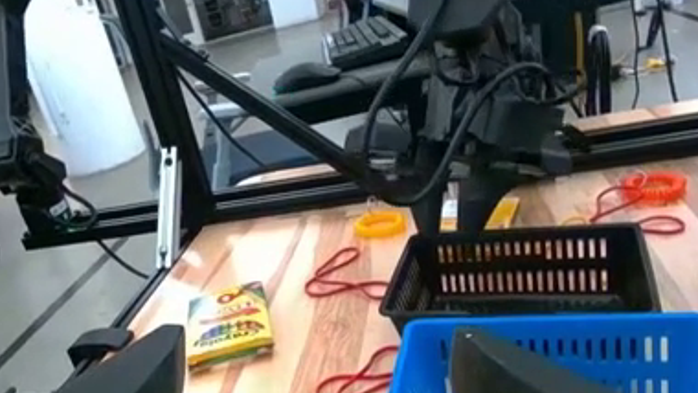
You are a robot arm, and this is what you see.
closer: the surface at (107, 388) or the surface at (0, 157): The surface at (107, 388).
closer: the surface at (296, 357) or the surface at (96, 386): The surface at (96, 386).
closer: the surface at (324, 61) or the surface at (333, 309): The surface at (333, 309).
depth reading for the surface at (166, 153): 0.702 meters.
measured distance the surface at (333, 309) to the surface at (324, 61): 0.728 meters.
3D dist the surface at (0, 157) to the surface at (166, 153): 0.227 meters.
